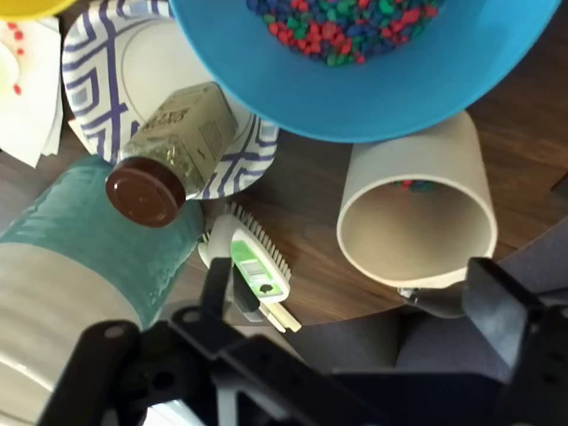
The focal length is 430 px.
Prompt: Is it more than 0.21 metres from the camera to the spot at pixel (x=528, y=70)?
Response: yes

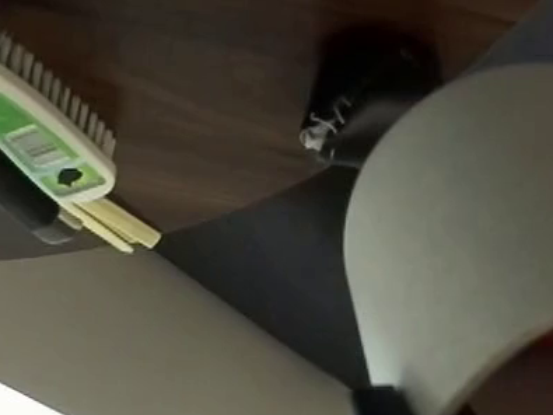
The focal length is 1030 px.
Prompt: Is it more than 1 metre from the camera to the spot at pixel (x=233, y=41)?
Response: no

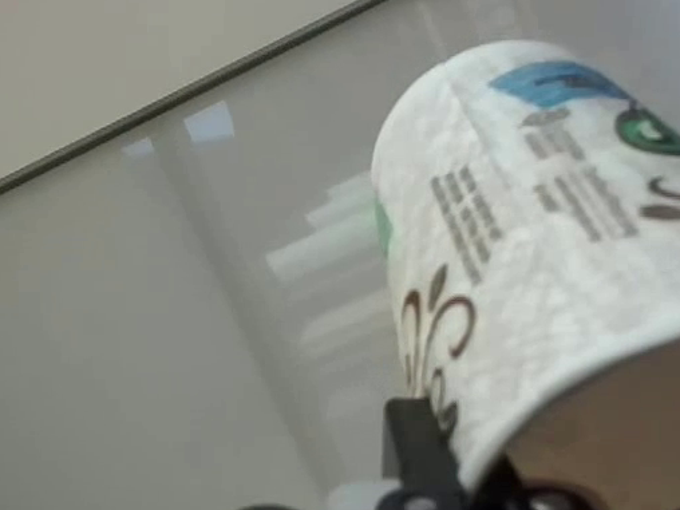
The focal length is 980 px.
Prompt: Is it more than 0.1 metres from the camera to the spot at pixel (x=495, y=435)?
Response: yes

